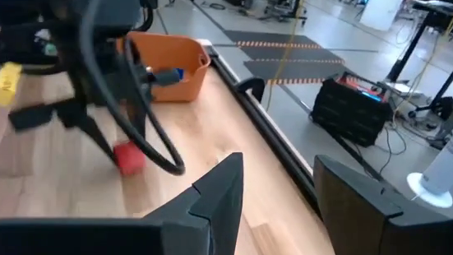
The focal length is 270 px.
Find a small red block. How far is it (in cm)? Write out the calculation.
Location: (130, 155)
Endpoints: (126, 142), (134, 173)
Apparent size = sqrt((134 - 126)^2 + (173 - 142)^2) = 32 px
True size: about 4.2 cm
Depth = focal length * true size / apparent size = 270 * 4.2 / 32 = 35.4 cm
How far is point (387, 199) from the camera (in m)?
0.07
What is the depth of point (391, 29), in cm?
526.1
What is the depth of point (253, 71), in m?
2.76
